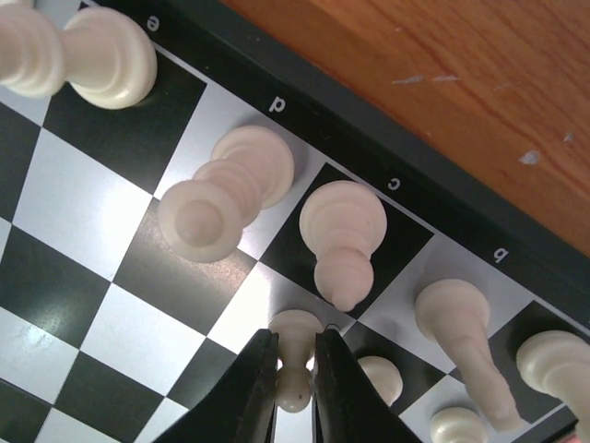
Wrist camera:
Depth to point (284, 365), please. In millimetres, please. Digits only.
89

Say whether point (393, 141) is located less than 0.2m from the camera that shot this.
yep

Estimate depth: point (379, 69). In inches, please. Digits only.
3.5

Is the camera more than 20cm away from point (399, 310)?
nope

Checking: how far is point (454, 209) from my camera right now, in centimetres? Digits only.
8.4

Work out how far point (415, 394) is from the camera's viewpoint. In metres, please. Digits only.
0.106

